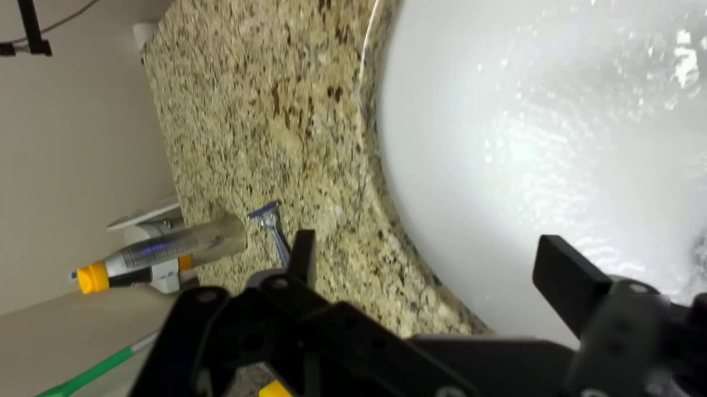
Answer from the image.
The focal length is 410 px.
The distance between the lens and point (650, 103) is twenty-one centimetres.
Measured point to point, point (220, 25) and point (140, 96) are one hundred thirty-eight centimetres apart.
The scene depth at point (258, 156) is forty-eight centimetres.
The distance between the lens and point (73, 39) is one hundred forty-eight centimetres.
As the crow flies, point (650, 103) to point (213, 197) is fifty-five centimetres.
